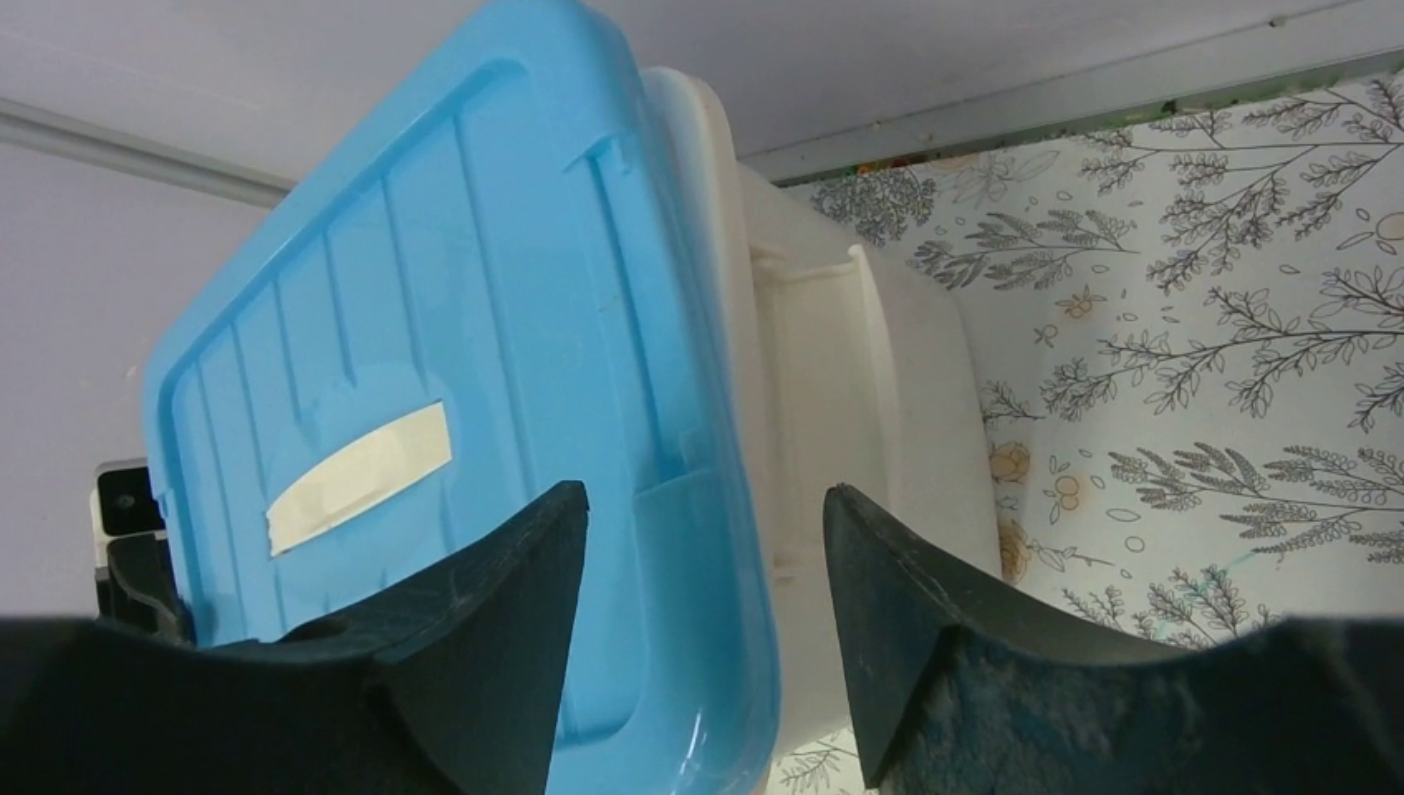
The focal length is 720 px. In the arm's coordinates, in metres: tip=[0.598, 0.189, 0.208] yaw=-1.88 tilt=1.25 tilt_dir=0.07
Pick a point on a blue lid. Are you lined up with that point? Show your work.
Blue lid: pixel (461, 285)
Where the gripper would land if it went straight down: (705, 493)
Offset right in the picture ≈ -0.066 m
Offset up in the picture ≈ 0.059 m
Picture right, in the arm's axes = (cos(yaw), sin(yaw)) = (cos(-1.88), sin(-1.88)) = (-0.304, -0.953)
Picture up, in the arm's axes = (-sin(yaw), cos(yaw)) = (0.953, -0.304)
Move = offset right × picture right + offset up × picture up = -0.066 × (-0.304, -0.953) + 0.059 × (0.953, -0.304) = (0.076, 0.045) m
New position = tip + move = (0.598, 0.189) + (0.076, 0.045) = (0.674, 0.234) m
Distance to move = √(0.076² + 0.045²) = 0.088 m
Lined up (within 0.02 m)? 0.088 ≥ 0.02, so no
